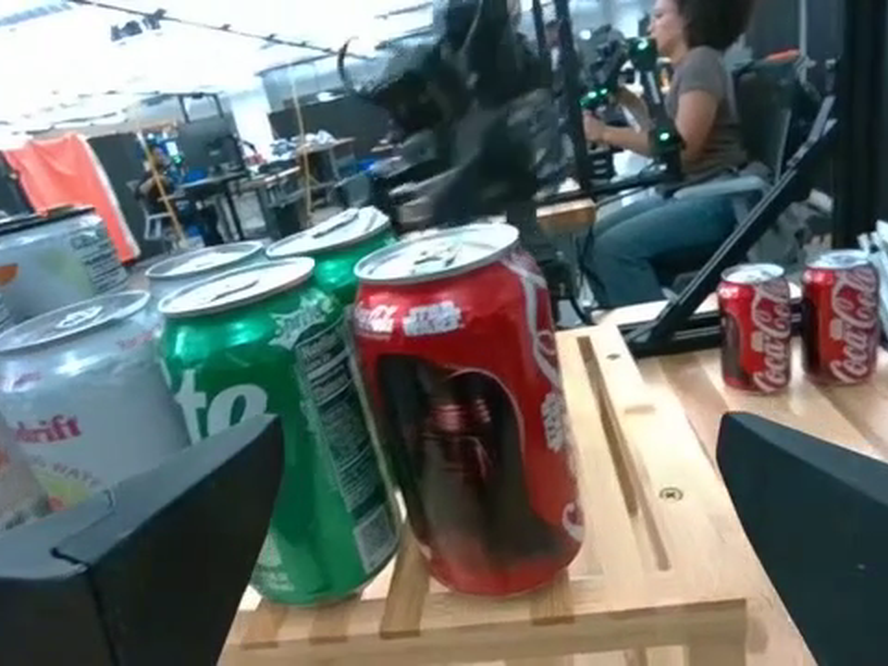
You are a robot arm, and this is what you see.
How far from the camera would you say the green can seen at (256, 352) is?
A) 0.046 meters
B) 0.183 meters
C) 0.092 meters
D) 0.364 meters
B

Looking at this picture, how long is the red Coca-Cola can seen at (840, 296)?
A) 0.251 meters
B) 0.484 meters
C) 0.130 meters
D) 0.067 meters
C

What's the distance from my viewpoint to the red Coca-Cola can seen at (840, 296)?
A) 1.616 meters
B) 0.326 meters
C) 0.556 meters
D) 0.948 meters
C

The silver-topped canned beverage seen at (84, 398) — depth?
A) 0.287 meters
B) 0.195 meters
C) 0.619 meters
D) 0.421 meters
B

